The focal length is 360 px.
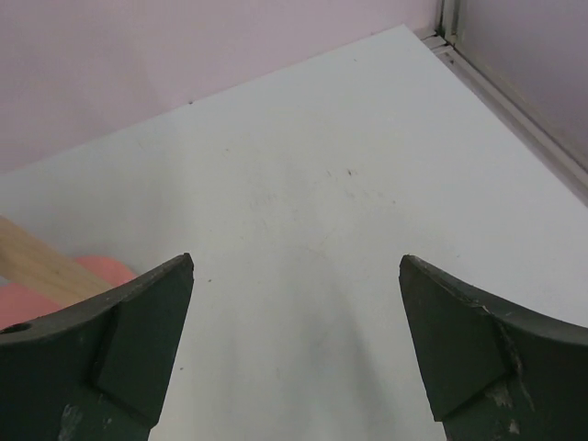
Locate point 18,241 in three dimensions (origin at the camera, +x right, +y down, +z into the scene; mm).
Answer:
(-169, 11, 215)

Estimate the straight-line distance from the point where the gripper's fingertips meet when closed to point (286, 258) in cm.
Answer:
19.6

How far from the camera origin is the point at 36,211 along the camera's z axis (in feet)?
1.50

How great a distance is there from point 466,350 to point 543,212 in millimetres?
287

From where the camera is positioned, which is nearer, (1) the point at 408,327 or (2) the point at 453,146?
(1) the point at 408,327

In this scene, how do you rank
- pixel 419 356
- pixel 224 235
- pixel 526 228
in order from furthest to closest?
pixel 224 235 → pixel 526 228 → pixel 419 356

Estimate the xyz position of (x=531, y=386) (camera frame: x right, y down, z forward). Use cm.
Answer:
(4.3, 3.0, 6.6)

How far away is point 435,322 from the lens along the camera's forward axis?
0.11m

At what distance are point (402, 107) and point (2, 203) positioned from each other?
0.54m

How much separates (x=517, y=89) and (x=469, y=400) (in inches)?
18.19

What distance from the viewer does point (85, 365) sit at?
0.08 metres

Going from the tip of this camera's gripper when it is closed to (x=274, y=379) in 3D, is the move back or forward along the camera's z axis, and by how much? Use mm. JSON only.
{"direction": "forward", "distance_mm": 135}

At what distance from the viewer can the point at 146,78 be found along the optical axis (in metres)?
0.49

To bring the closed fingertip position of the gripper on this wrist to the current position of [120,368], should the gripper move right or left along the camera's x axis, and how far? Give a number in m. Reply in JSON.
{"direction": "left", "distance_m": 0.044}

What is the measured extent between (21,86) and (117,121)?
114 mm

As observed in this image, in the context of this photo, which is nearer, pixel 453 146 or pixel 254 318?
pixel 254 318

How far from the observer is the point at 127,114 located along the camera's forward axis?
514mm

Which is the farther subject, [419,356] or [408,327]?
[408,327]

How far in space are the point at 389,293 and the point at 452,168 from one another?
15.1cm

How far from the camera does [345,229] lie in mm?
348

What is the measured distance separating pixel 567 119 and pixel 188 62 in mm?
463

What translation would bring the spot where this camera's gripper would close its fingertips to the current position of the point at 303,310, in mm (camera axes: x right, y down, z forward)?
(6, 59, 162)

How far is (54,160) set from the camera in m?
0.52

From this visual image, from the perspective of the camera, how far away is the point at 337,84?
47.7cm

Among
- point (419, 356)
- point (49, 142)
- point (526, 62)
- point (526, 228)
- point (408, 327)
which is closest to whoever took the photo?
point (419, 356)

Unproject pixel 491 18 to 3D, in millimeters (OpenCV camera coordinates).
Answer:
(244, -258, 447)

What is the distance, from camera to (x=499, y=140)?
370 millimetres
